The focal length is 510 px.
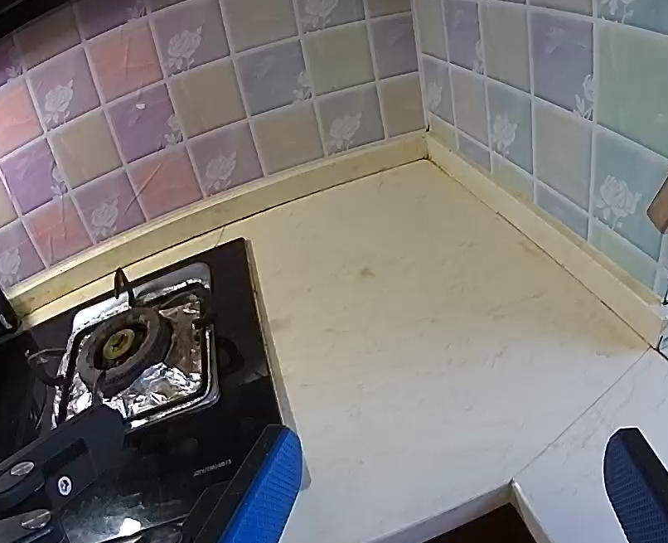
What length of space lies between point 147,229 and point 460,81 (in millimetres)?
508

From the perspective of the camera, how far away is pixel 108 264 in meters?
0.776

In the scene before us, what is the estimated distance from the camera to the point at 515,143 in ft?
1.812

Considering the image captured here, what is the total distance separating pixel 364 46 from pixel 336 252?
0.312 metres

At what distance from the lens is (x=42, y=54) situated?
59.8 cm

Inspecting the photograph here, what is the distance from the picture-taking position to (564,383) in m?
0.416

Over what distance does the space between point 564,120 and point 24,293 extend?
832mm

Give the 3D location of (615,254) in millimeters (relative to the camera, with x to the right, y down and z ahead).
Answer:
(270, -19, 444)

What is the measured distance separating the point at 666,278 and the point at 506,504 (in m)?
0.246

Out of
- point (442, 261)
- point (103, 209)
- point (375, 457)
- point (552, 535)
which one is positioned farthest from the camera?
point (103, 209)

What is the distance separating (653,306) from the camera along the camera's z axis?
1.317ft

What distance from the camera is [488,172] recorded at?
0.639 m

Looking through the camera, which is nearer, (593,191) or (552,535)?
(552,535)

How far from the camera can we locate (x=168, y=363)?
54.4 cm

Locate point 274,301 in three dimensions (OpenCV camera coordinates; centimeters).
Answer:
(-7.0, 3.4, 60.3)

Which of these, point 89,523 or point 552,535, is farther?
point 89,523

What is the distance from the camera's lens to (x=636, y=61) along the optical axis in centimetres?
33.0

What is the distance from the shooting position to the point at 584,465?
34.9cm

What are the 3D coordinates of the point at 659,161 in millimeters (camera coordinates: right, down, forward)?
(256, -94, 345)

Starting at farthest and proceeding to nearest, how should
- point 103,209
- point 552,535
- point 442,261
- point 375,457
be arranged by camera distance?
point 103,209 > point 442,261 > point 375,457 > point 552,535

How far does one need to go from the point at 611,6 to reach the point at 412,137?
0.459 m

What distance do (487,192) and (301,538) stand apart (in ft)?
1.541
